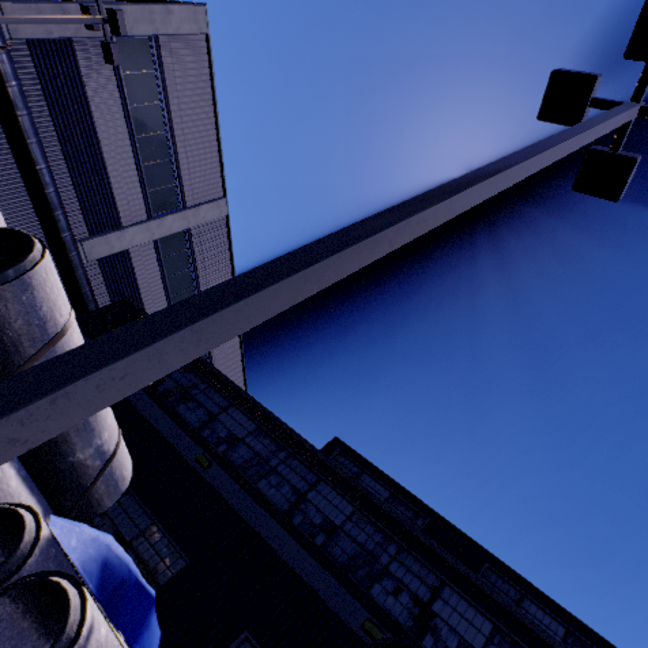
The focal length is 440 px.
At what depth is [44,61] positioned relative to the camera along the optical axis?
1527cm

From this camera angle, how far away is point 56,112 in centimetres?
1614

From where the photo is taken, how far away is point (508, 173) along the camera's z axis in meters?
3.47

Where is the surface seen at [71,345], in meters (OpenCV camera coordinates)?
(-4.18, 0.36, 7.28)

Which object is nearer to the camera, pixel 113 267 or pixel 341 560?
pixel 341 560

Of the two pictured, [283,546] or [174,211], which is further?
[174,211]

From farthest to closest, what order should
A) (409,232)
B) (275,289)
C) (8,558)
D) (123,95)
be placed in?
(123,95)
(8,558)
(409,232)
(275,289)

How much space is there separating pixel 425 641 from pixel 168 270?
19513 mm

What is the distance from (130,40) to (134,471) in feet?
52.0

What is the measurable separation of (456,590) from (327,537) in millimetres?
3158

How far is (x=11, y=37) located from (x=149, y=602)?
17.1 m

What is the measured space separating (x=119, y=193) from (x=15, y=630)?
17938 millimetres

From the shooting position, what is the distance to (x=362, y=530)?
1076cm

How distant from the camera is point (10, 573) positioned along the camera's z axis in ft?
14.4

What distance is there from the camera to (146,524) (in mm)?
10711

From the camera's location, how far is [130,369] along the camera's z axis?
158 cm

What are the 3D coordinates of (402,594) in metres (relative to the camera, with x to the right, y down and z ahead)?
(1.76, 6.08, 9.61)

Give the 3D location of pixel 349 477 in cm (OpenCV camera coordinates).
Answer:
(68, 414, 1163)

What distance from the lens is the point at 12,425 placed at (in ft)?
4.43

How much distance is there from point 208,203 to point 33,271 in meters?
17.0

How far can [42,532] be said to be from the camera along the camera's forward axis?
15.6ft

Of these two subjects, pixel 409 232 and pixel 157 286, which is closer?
pixel 409 232

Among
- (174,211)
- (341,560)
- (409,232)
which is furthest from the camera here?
(174,211)
